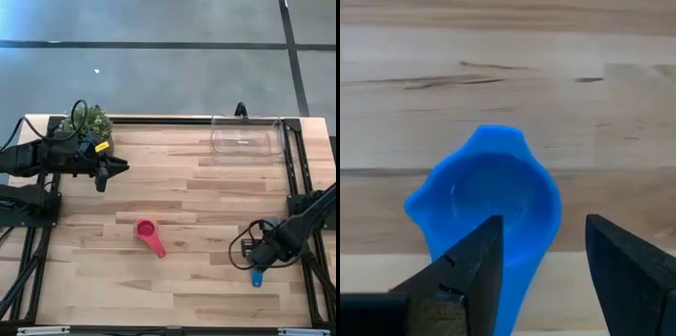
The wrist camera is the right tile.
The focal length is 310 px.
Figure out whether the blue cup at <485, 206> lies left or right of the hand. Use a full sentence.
To grasp the blue cup at <485, 206>, the jaws have to slide left.
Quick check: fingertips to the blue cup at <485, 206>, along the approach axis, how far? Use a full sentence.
Looking down the gripper's axis, the fingertips are behind the blue cup at <485, 206> by 2.5 cm.
